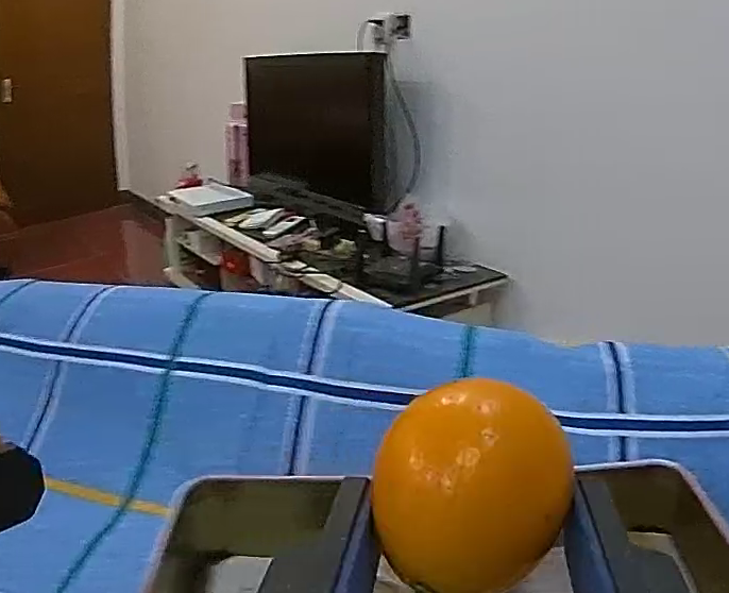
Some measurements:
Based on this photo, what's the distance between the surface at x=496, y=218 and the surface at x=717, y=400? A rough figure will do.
Best guess: 1.4 m.
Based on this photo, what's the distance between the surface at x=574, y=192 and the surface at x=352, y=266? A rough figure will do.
Best guess: 0.6 m.
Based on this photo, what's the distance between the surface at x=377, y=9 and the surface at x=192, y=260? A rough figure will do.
Best guess: 1.2 m.
